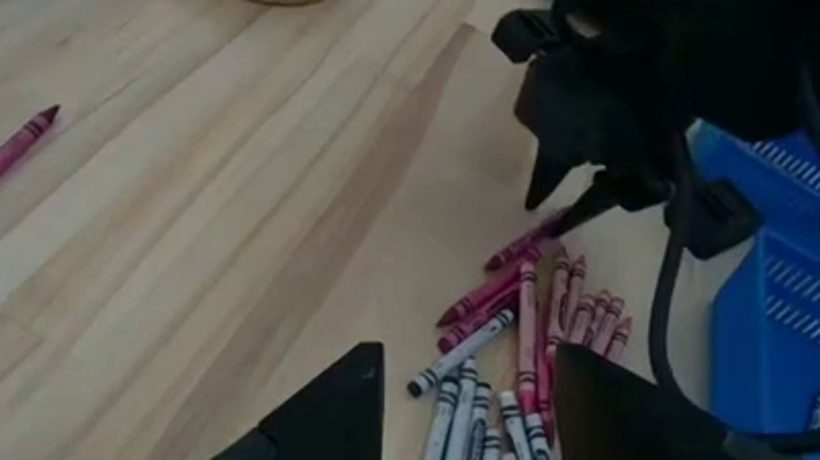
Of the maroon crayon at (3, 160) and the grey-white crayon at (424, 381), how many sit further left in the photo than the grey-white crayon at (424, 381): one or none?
one
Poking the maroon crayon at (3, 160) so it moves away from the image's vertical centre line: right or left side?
right
